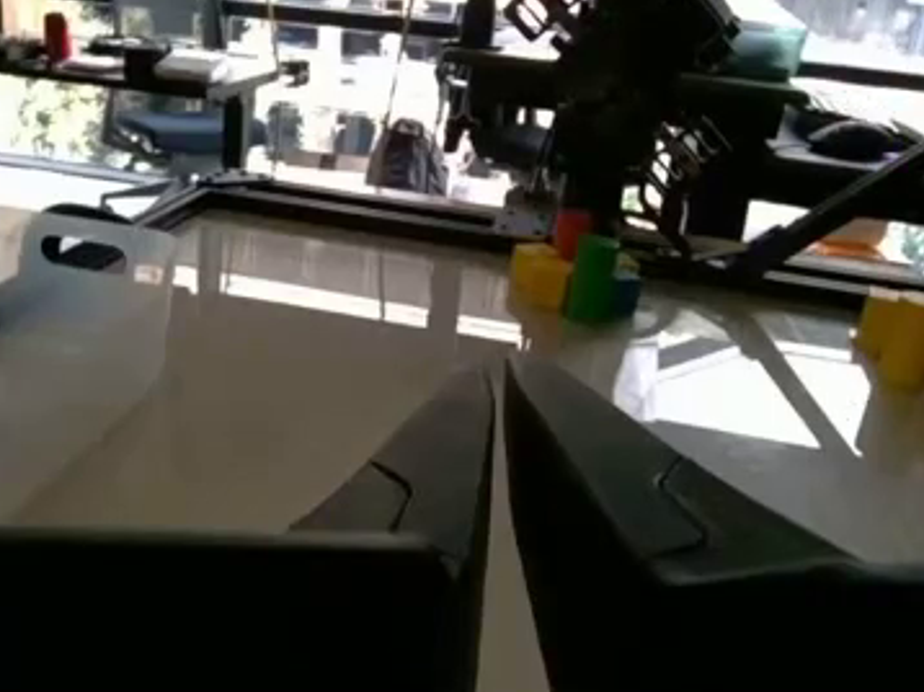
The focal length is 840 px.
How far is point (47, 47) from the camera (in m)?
2.205
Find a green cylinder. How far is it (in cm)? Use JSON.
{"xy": [589, 300], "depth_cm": 62.5}
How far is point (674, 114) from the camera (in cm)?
57.2
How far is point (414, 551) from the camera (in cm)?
3.3
